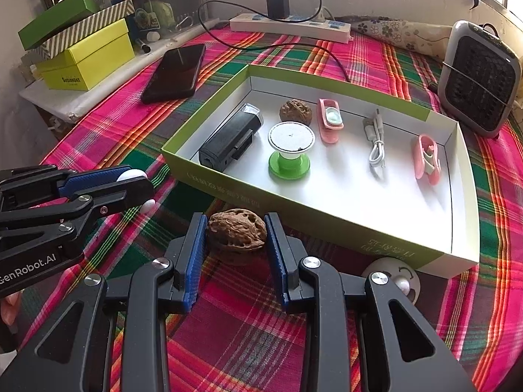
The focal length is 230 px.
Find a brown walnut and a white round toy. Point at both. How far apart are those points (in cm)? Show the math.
Brown walnut: pixel (295, 111), depth ≈ 19.2 cm
White round toy: pixel (403, 276), depth ≈ 9.2 cm
Offset across the image ≈ 11.7 cm
Depth offset = 19.2 - 9.2 = 10.0 cm
Distance = √(offset across the image² + depth offset²) = √(11.7² + 10.0²) = 15.4 cm
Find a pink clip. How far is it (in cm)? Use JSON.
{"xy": [425, 160], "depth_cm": 14.5}
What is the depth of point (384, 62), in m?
0.296
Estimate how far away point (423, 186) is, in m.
0.145
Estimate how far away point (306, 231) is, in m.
0.135
